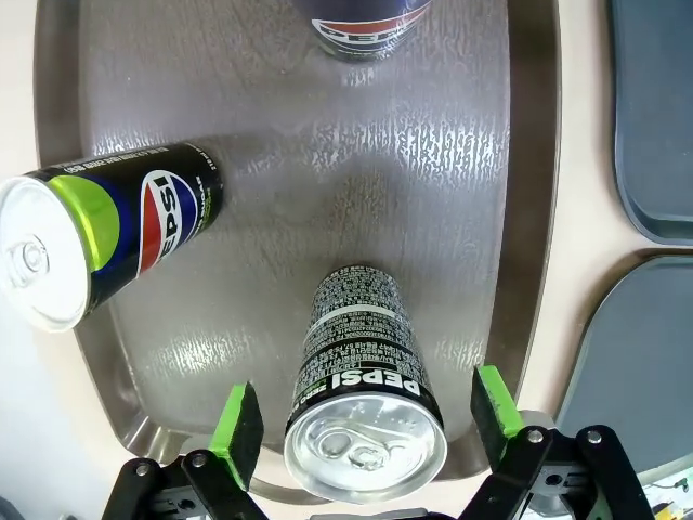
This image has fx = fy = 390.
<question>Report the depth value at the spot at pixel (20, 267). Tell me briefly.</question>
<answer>Somewhere near 9.6 cm.</answer>
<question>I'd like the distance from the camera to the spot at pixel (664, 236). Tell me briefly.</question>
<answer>Approximately 20.3 cm.</answer>
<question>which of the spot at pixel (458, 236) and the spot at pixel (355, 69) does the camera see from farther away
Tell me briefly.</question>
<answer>The farther one is the spot at pixel (458, 236).</answer>
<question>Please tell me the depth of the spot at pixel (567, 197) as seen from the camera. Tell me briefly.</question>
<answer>Estimated at 20.1 cm.</answer>
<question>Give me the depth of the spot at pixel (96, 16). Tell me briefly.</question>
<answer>Roughly 16.7 cm from the viewpoint.</answer>
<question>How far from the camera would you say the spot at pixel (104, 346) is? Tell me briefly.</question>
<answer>23.7 cm.</answer>
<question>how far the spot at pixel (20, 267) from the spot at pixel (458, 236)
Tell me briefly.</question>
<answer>Best guess: 20.4 cm.</answer>
